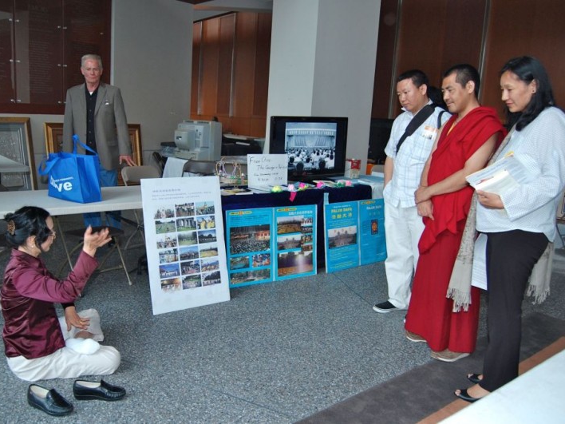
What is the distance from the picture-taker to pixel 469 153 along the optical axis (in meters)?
2.64

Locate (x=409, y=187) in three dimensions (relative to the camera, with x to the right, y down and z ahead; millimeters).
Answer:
(810, -157, 3210)

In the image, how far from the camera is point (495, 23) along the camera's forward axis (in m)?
7.56

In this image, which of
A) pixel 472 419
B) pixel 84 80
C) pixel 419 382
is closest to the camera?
pixel 472 419

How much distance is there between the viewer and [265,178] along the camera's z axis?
3977 millimetres

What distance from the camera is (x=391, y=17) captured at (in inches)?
342

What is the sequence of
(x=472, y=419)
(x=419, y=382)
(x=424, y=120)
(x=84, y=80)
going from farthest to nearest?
(x=84, y=80), (x=424, y=120), (x=419, y=382), (x=472, y=419)

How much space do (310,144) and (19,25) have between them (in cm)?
392

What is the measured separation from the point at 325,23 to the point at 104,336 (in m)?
4.09

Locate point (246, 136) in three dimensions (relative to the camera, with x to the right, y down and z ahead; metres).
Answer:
(-0.70, -1.47, 9.88)

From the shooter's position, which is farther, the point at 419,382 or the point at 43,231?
the point at 419,382

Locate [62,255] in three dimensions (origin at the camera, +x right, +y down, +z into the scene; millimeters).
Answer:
(-1916, 382, 4362)

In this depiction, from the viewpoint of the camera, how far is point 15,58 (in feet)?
19.2

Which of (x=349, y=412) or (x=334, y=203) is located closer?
(x=349, y=412)

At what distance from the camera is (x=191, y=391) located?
2388 mm

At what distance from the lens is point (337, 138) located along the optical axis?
458 centimetres

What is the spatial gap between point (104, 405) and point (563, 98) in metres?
7.08

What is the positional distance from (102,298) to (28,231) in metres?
1.37

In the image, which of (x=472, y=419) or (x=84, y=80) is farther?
(x=84, y=80)

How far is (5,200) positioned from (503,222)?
9.33 feet

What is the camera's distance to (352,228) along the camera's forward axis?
171 inches

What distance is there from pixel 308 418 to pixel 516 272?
43.8 inches

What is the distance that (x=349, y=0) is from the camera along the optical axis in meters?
5.69
